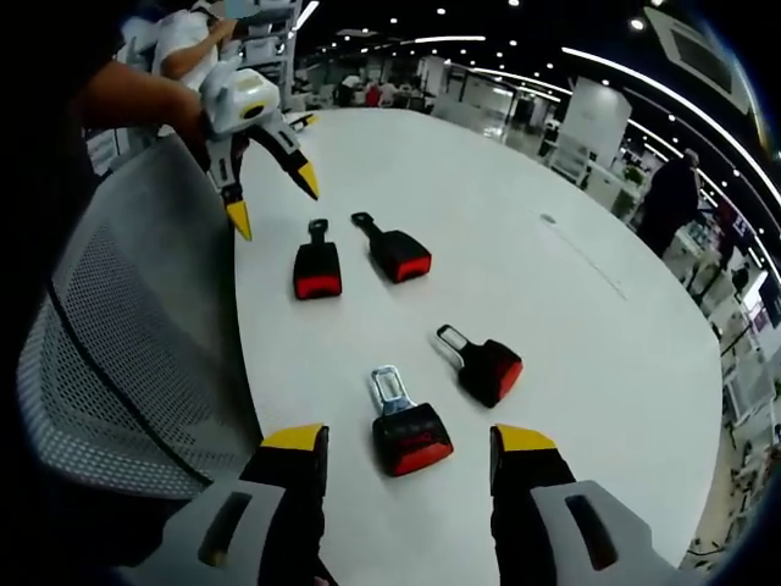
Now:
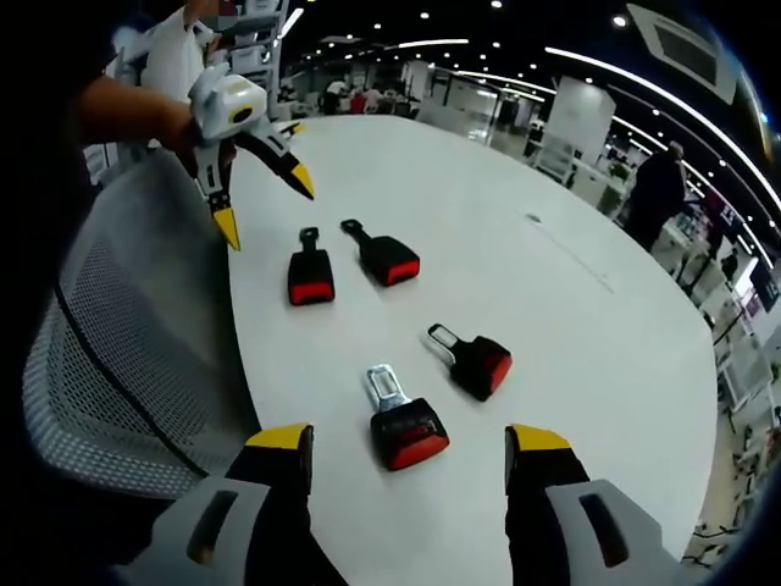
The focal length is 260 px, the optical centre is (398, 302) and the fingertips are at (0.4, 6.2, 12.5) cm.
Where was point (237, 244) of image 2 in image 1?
[249, 235]
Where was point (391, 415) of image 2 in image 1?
[394, 419]
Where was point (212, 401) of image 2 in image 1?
[212, 398]
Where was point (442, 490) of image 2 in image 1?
[445, 497]
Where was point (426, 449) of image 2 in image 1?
[429, 456]
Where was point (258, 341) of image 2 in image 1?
[261, 335]
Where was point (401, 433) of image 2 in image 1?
[403, 439]
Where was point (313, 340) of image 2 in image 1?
[317, 336]
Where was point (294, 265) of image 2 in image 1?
[301, 257]
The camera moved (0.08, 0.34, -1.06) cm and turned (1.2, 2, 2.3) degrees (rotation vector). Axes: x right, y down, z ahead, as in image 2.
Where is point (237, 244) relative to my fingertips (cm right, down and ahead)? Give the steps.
Match in image 1: (249, 235)
Lens distortion: too large to triangulate
Depth by eye ≈ 24.4 cm
Right of the camera ≈ -17.9 cm
Down from the camera ≈ -6.4 cm
Offset = (right, down, depth) − fingertips = (-17.9, -6.4, 24.4) − (0.4, 6.2, 12.5) = (-18.3, -12.6, 11.9) cm
Between the fingers? no
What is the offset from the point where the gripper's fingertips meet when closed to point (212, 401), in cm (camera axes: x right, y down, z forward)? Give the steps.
Match in image 1: (212, 398)
Lens distortion: too large to triangulate
Depth by eye ≈ 17.1 cm
Right of the camera ≈ -16.1 cm
Down from the camera ≈ 8.5 cm
Offset = (right, down, depth) − fingertips = (-16.1, 8.5, 17.1) − (0.4, 6.2, 12.5) = (-16.5, 2.3, 4.6) cm
Between the fingers? no
